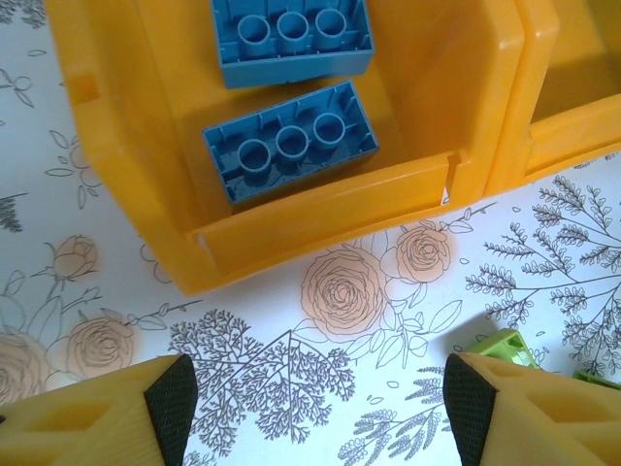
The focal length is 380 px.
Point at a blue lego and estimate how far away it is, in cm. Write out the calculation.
Position in the image: (273, 41)
Opposite edges: (217, 44), (371, 30)
Size in the image = √((371 − 217)² + (44 − 30)²) = 155 px
True size ≈ 6.3 cm
Distance = focal length × true size / size in the image = 380 × 6.3 / 155 = 15.4 cm
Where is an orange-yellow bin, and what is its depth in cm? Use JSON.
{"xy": [442, 82], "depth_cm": 13.6}
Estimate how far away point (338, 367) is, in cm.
16.7
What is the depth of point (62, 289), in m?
0.158
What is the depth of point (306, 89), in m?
0.174
